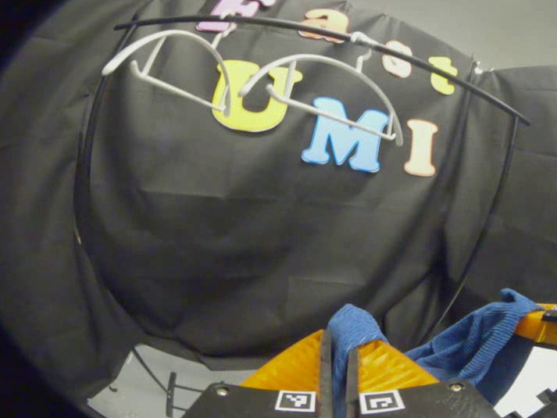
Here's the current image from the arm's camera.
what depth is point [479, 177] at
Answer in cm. It's 84.1 cm away.
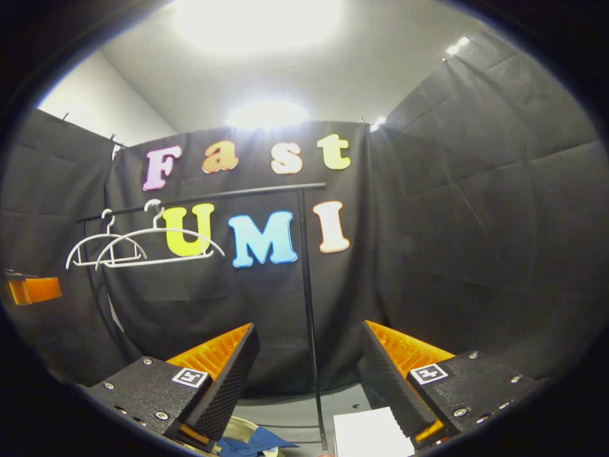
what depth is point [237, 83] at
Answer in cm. It's 190.1 cm away.
